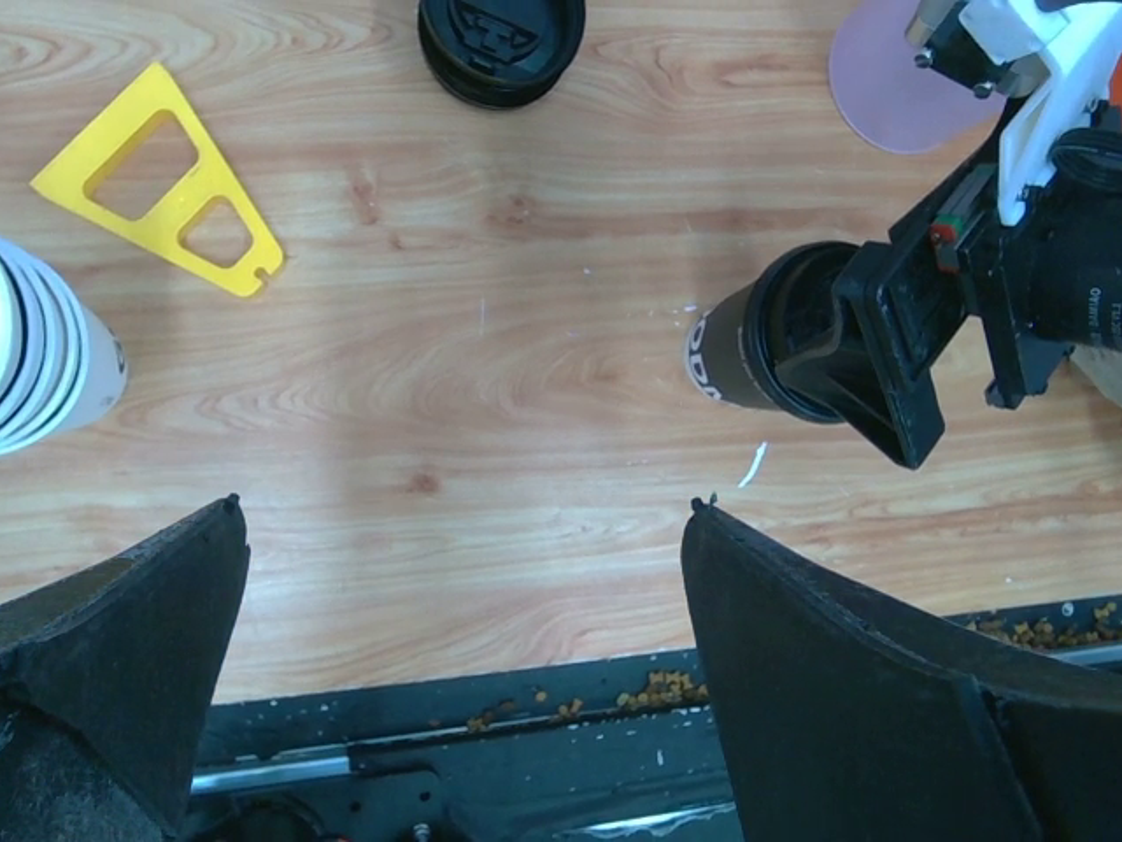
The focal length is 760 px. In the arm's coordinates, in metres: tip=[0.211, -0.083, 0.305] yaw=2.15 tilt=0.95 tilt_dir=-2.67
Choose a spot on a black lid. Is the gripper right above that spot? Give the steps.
Black lid: at (502, 44)
Spot straight below the gripper: (391, 482)
Error right in the picture ≈ 0.055 m
Error up in the picture ≈ 0.243 m
Picture right, in the arm's axes = (cos(yaw), sin(yaw)) = (cos(2.15), sin(2.15)) = (-0.547, 0.837)
Picture up, in the arm's axes = (-sin(yaw), cos(yaw)) = (-0.837, -0.547)
Move = error right × picture right + error up × picture up = 0.055 × (-0.547, 0.837) + 0.243 × (-0.837, -0.547) = (-0.233, -0.087) m
New position = tip + move = (0.211, -0.083) + (-0.233, -0.087) = (-0.022, -0.170) m
Length of the move = √((-0.233)² + (-0.087)²) = 0.249 m
Lined up (within 0.02 m)? 0.249 ≥ 0.02, so no
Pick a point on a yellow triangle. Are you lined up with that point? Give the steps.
Yellow triangle: at (149, 104)
Spot straight below the gripper: (391, 482)
Error right in the picture ≈ -0.135 m
Error up in the picture ≈ 0.204 m
Picture right, in the arm's axes = (cos(yaw), sin(yaw)) = (cos(2.15), sin(2.15)) = (-0.547, 0.837)
Picture up, in the arm's axes = (-sin(yaw), cos(yaw)) = (-0.837, -0.547)
Move = error right × picture right + error up × picture up = -0.135 × (-0.547, 0.837) + 0.204 × (-0.837, -0.547) = (-0.097, -0.225) m
New position = tip + move = (0.211, -0.083) + (-0.097, -0.225) = (0.114, -0.308) m
Length of the move = √((-0.097)² + (-0.225)²) = 0.245 m
Lined up (within 0.02 m)? 0.245 ≥ 0.02, so no
